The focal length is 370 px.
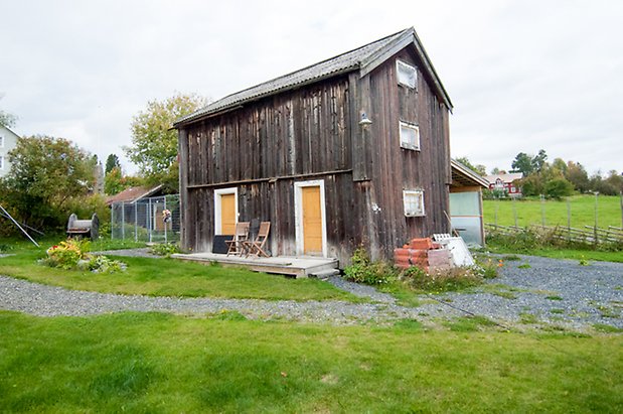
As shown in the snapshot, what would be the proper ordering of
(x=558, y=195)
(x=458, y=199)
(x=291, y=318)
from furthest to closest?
(x=558, y=195) > (x=458, y=199) > (x=291, y=318)

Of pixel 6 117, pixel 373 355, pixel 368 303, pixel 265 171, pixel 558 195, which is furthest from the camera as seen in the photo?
pixel 558 195

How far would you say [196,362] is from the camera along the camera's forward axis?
3797 mm

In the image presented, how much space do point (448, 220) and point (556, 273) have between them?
389cm

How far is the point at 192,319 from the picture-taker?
545cm

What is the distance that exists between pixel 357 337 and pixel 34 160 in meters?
21.1

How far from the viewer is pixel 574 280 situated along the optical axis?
8805 millimetres

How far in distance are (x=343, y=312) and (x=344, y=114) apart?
19.6ft

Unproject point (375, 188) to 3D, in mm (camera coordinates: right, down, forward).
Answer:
(1730, -487, 9922)

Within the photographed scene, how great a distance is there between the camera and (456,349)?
4.15m

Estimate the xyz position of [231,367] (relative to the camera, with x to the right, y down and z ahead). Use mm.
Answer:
(-795, 1599, 3691)

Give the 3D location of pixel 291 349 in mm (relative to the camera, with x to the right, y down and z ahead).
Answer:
(-226, 1594, 4148)

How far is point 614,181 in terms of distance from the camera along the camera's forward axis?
45031mm

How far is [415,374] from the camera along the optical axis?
11.6 ft

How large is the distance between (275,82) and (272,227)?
20.7 feet

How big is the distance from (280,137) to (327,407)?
946 centimetres

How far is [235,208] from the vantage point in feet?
42.3

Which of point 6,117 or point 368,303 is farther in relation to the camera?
point 6,117

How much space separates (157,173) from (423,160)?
31.8 m

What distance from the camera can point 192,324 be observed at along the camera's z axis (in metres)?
5.11

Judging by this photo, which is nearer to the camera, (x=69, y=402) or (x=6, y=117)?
(x=69, y=402)

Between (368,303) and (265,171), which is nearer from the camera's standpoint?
(368,303)

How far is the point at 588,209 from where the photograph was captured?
32.5 m
